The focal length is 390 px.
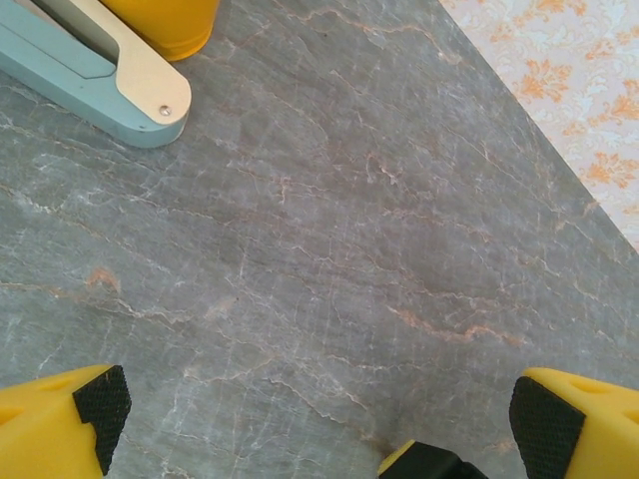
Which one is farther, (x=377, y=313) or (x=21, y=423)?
(x=377, y=313)

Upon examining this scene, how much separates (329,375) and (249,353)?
2.67 inches

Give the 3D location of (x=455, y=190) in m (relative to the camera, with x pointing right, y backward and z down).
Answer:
(0.142, -0.395, -0.051)

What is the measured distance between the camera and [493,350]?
1.263 ft

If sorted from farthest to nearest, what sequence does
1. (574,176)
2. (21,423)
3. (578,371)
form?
1. (574,176)
2. (578,371)
3. (21,423)

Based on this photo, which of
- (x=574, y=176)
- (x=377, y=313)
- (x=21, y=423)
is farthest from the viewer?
(x=574, y=176)

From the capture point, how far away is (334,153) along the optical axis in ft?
1.10

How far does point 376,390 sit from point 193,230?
0.19 m

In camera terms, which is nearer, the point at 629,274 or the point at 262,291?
the point at 262,291

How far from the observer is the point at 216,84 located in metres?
0.29

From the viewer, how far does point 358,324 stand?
320mm

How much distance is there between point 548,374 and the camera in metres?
0.09

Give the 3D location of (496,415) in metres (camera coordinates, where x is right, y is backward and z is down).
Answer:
(0.175, -0.374, 0.168)

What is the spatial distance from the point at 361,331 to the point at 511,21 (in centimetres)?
35.7

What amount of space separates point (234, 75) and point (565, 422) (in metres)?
0.30

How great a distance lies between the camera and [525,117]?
18.44 inches

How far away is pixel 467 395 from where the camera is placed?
0.36m

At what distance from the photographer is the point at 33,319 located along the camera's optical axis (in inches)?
8.77

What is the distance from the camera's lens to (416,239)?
0.36 m

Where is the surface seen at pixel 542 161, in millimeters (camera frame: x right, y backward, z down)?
(275, -470, -96)

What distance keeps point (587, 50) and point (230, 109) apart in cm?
36.2

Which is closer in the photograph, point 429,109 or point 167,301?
point 167,301

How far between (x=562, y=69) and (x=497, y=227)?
183 millimetres
